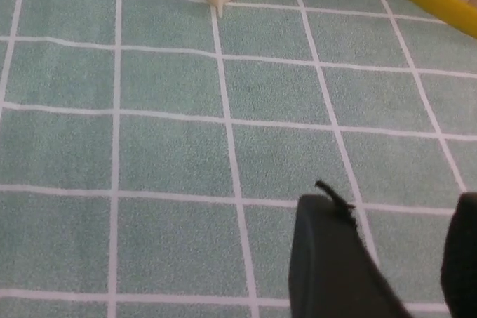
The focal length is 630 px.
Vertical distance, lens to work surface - 7.9 in
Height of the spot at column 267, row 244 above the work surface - 0.0 in
